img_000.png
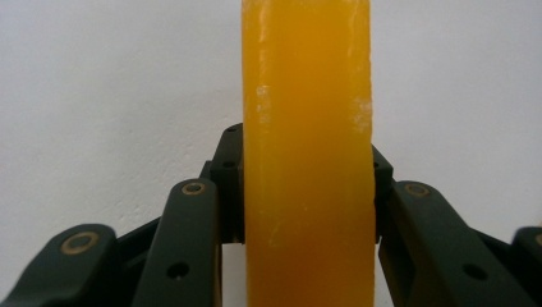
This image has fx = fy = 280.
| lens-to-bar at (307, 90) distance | 3 in. |
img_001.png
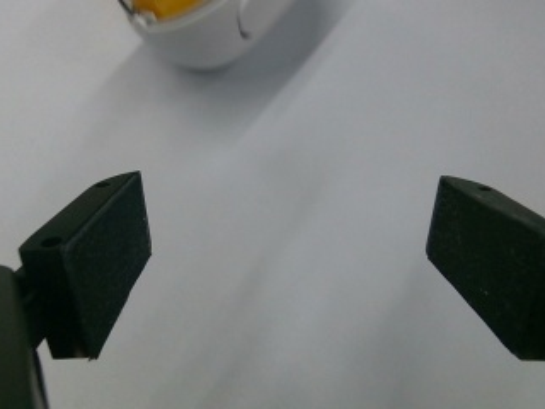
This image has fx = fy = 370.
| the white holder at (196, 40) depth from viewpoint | 7 in. |
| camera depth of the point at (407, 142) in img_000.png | 6 in. |
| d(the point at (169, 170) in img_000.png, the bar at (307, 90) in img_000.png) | 4 in. |
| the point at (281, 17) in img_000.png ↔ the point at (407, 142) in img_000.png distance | 4 in. |
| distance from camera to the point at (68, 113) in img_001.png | 9 in. |
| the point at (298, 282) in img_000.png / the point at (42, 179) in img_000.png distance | 6 in. |
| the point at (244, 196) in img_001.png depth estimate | 8 in. |
